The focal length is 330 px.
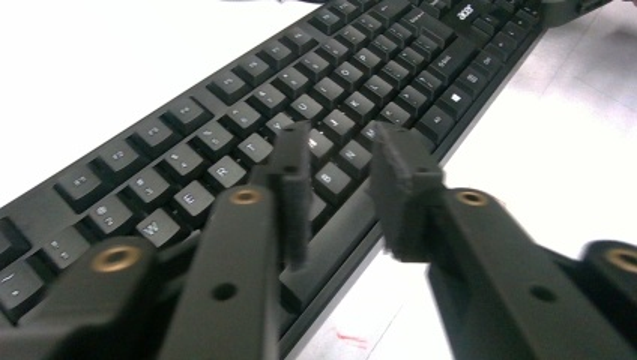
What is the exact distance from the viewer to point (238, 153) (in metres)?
0.160

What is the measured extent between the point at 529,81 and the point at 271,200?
9.80 inches

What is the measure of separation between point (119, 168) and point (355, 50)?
15.0cm

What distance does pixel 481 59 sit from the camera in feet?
0.713

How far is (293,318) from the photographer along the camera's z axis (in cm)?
12.9

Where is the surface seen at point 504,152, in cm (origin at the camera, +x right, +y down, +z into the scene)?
(11.9, -1.7, 20.5)

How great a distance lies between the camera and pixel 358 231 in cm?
14.9

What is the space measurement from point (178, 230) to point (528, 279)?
0.408 ft

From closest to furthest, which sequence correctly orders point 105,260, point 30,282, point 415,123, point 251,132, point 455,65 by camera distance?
1. point 105,260
2. point 30,282
3. point 251,132
4. point 415,123
5. point 455,65

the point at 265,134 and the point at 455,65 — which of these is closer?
the point at 265,134

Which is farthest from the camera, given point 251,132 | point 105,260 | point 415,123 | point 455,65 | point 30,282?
point 455,65

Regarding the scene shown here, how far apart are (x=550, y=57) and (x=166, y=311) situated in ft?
1.049

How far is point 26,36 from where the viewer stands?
20.5cm

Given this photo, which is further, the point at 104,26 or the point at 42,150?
the point at 104,26

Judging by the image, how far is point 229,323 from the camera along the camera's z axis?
0.159 ft

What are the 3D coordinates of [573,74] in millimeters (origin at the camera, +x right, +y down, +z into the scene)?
(201, -83, 253)

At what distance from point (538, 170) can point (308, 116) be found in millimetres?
148

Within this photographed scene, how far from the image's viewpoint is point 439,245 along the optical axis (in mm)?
78

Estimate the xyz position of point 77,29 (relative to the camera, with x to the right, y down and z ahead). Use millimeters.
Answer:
(-159, -100, 214)

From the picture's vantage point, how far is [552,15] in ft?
0.716

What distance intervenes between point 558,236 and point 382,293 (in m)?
0.109

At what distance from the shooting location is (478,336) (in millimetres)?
58

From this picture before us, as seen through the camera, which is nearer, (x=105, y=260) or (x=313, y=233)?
(x=105, y=260)
